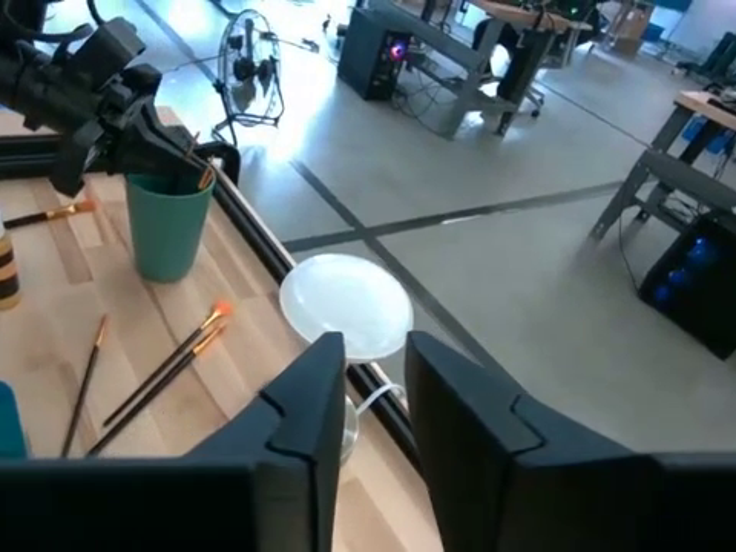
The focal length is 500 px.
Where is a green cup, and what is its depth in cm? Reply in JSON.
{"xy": [166, 224], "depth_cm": 48.0}
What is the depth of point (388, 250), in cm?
221.5
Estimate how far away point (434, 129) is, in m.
3.48
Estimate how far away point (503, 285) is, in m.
2.24
